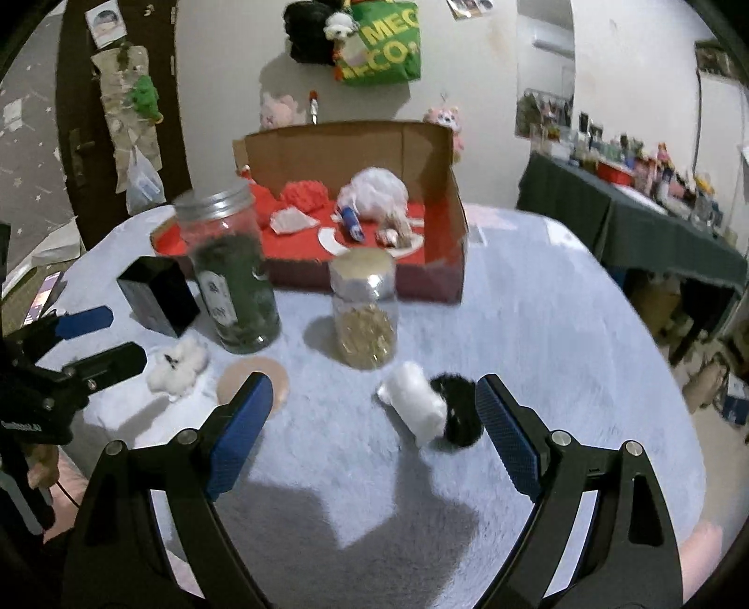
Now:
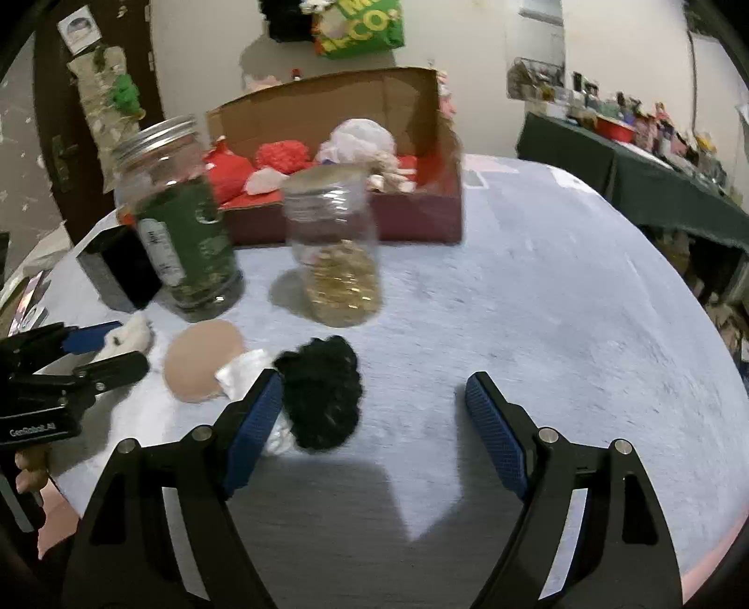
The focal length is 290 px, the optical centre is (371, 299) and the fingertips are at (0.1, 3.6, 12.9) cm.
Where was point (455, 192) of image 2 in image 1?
[460, 268]
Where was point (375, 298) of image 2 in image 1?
[391, 350]
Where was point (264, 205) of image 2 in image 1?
[302, 260]
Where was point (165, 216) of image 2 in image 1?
[224, 271]
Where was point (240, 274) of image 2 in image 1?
[278, 316]
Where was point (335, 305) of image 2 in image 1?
[361, 354]
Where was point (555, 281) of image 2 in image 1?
[532, 341]
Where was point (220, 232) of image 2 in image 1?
[266, 284]
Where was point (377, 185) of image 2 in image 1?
[392, 240]
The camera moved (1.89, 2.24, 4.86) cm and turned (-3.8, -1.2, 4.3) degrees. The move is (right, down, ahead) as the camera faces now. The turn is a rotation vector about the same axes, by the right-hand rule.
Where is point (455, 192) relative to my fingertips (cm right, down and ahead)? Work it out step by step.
Match in image 1: (460, 268)
Lens distortion: too large to triangulate
Depth by eye ≈ 17.1 cm
Right of the camera ≈ 5.4 cm
Down from the camera ≈ -6.8 cm
Offset = (right, down, depth) − fingertips = (5.4, -6.8, 17.1) − (0.1, 3.6, 12.9) = (5.3, -10.4, 4.2) cm
Between the fingers? no
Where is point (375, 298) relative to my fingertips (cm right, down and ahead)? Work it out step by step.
Match in image 1: (391, 350)
Lens distortion: small
Corrected for the turn = (391, 350) rotated by (3.8, 1.2, -4.3) degrees = (400, 329)
Shift in y = 329 − 298 = 31 px
Pixels from centre = 329 − 299 = 30 px
Depth = (focal length × move down − pixels from centre × move ahead) / shift = (290 × 2.24 − 30 × 4.86) / 31 = (649.6 − 145.8) / 31 = 503.8 / 31 = 16.3 cm
Right of the camera = (x − centre x) × depth / focal length = (375 − 371) × 16.3 / 290 = 0.2 cm
Down from the camera = (y − centre y) × depth / focal length = (298 − 299) × 16.3 / 290 = -0.1 cm
Offset = (right, down, depth) − fingertips = (0.2, -0.1, 16.3) − (0.1, 3.6, 12.9) = (0.1, -3.7, 3.4) cm
Between the fingers? no
